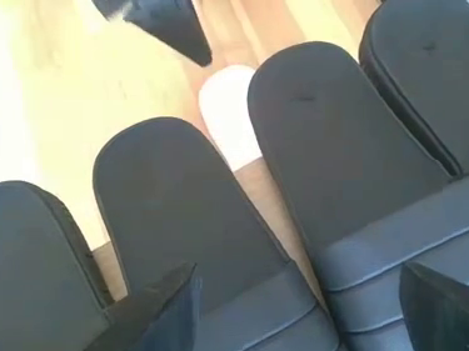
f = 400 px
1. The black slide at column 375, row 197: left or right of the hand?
right
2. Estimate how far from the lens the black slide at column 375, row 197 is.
approximately 21.0 centimeters
